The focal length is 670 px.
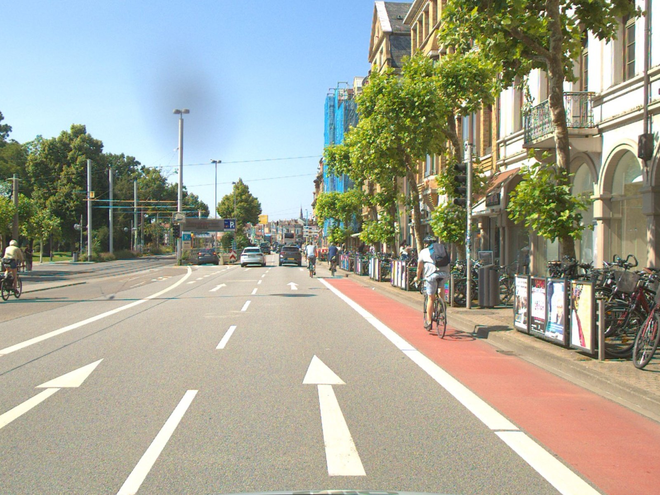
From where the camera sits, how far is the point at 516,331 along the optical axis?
11.8 meters

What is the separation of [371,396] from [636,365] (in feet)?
12.3

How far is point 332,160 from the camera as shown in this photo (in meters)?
38.4

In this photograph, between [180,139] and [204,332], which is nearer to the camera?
[204,332]

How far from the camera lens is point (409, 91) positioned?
1957cm

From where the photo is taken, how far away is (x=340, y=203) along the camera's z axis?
5583cm

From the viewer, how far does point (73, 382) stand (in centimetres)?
754

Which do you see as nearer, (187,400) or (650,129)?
(187,400)

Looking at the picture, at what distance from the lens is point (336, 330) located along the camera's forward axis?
12.4m

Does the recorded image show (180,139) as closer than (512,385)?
No

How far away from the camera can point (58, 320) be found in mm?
14685

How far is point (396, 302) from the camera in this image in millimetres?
19280

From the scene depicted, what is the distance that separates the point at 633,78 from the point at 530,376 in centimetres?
1126

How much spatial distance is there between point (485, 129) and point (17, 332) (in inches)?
854

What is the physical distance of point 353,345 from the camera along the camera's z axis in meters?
10.6

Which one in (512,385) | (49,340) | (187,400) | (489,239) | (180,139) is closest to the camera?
(187,400)

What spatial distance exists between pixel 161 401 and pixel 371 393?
7.16 ft

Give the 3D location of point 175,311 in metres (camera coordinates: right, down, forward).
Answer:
(-3.76, 1.50, 16.20)

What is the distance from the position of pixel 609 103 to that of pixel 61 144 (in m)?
73.1

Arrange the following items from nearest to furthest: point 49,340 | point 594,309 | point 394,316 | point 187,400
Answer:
point 187,400
point 594,309
point 49,340
point 394,316

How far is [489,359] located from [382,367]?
6.30 ft

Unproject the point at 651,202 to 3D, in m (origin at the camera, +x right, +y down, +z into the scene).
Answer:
(7.57, -1.01, 15.93)

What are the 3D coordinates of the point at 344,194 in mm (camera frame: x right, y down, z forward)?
(1383, -4933, 64412)
